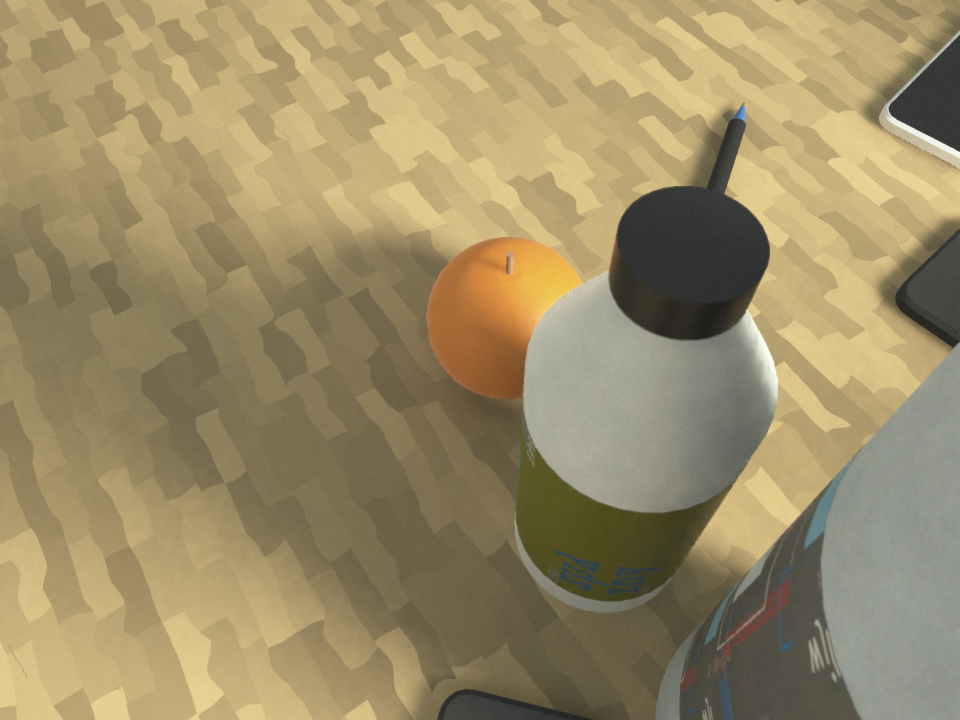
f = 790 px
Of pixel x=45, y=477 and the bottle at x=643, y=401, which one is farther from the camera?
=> Pixel x=45, y=477
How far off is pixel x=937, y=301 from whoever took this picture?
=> 33.8 centimetres
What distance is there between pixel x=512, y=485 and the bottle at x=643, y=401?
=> 14.0 centimetres
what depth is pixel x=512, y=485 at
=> 30.5 centimetres
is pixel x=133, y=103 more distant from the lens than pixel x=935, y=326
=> Yes
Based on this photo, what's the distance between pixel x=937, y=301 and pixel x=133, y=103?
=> 40.4 centimetres
